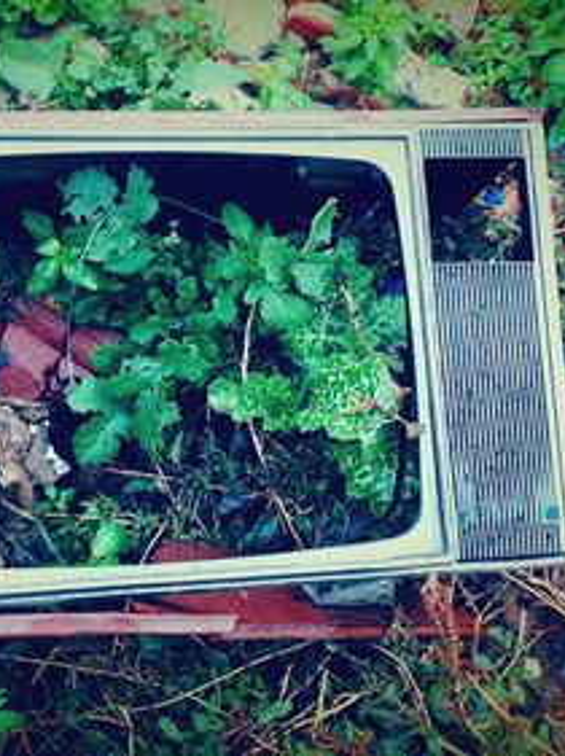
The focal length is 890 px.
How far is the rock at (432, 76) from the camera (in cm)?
239.1
